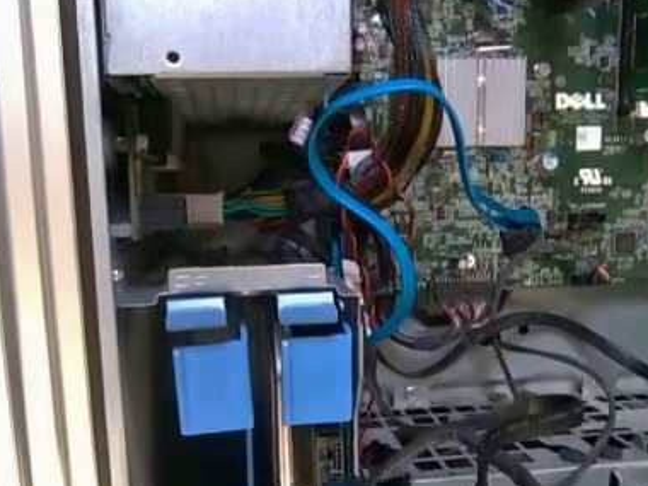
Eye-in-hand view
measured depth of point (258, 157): 31.5 centimeters
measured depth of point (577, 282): 35.0 centimeters
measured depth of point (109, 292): 17.2 centimeters
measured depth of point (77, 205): 17.0 centimeters
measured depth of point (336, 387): 19.6 centimeters
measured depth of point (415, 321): 34.2 centimeters
